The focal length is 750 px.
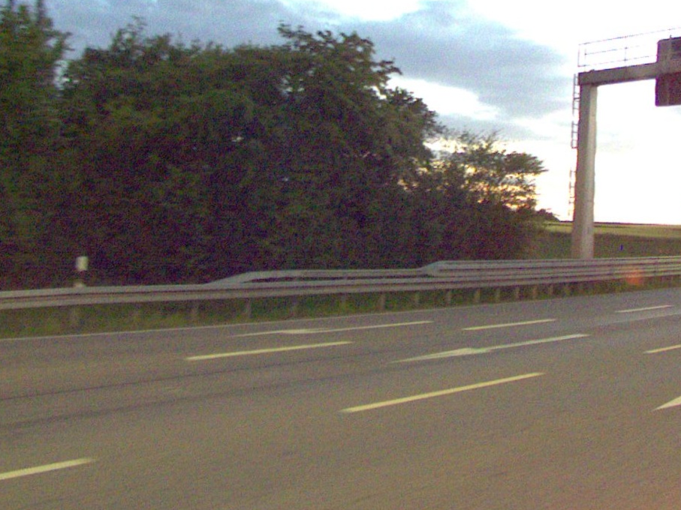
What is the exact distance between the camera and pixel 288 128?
20927 mm

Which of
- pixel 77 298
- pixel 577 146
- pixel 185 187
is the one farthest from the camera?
pixel 577 146

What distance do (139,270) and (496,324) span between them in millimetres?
8797

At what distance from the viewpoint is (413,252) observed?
24846 millimetres

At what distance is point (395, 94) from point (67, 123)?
11.9 m

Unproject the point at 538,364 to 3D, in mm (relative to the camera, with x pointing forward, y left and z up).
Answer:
(9410, -2469, -1308)

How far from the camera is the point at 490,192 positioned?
26.9 metres

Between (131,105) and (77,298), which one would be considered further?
(131,105)

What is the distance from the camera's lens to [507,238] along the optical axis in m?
27.6

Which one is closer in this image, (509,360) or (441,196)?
(509,360)

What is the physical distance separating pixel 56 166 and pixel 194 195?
343 centimetres

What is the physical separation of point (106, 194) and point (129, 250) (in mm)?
1425

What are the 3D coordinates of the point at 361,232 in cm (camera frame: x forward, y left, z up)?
(2294, -64, 68)

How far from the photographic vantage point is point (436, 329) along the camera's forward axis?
1334 cm

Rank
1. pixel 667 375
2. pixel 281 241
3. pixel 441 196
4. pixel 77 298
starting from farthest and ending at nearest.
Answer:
pixel 441 196, pixel 281 241, pixel 77 298, pixel 667 375

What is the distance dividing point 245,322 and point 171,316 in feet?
4.80

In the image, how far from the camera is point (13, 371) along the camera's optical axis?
28.1 ft

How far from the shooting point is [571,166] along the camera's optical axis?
27360 millimetres

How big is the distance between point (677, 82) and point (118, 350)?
72.9 feet

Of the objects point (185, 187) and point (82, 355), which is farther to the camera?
point (185, 187)

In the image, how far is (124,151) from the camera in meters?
18.4

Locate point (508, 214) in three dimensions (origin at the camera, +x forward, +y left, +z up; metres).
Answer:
(27.85, -6.23, 1.46)

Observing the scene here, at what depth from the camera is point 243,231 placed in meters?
20.1
